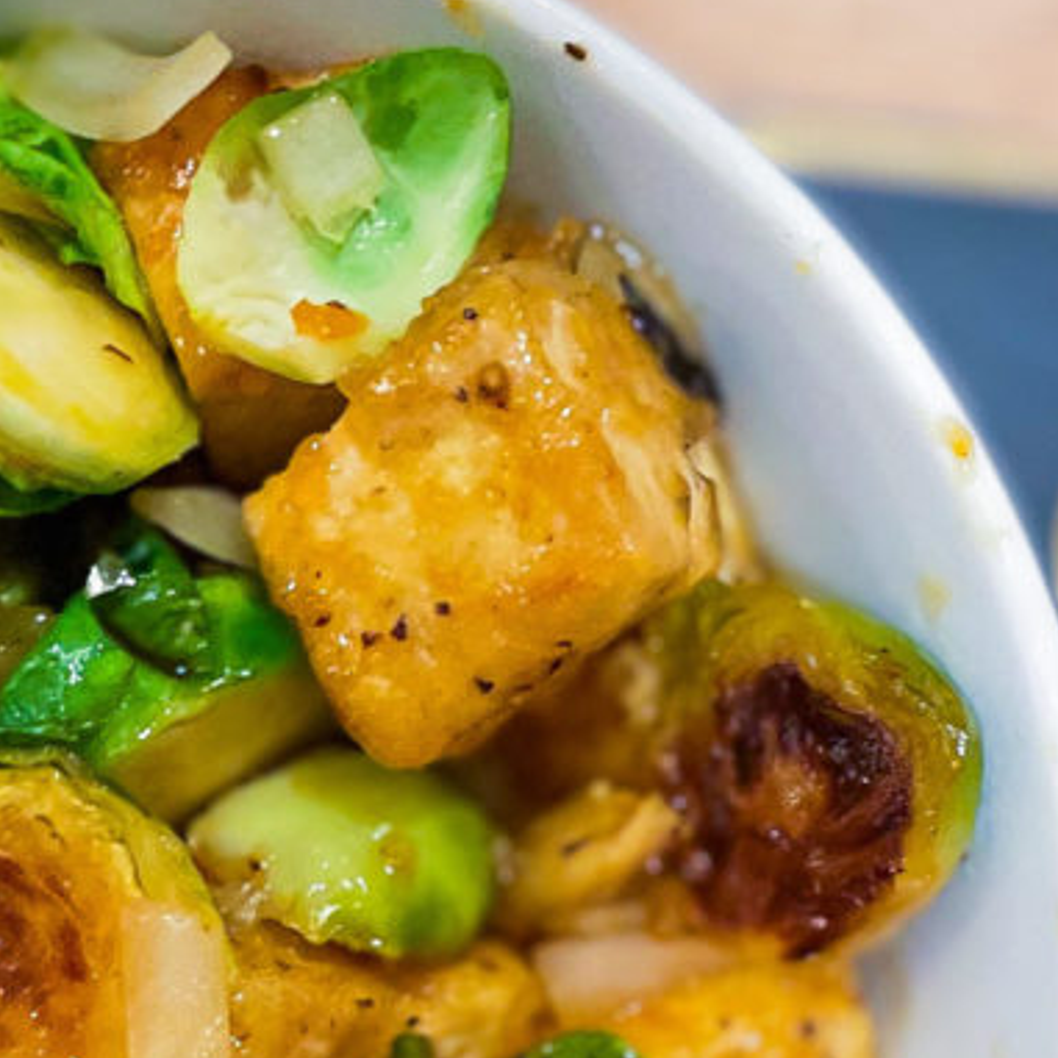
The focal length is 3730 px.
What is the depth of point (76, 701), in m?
0.255
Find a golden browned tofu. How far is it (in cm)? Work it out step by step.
Position in the image: (484, 509)
Opposite edges: (340, 720), (623, 309)
Span in the image = √((623 − 340)² + (720 − 309)²) = 499 px
Physical span ≈ 3.4 cm
Depth = focal length × physical span ÷ span in the image = 3730 × 3.4 ÷ 499 = 25.4 cm
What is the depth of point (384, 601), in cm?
25.4
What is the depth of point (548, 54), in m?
0.255
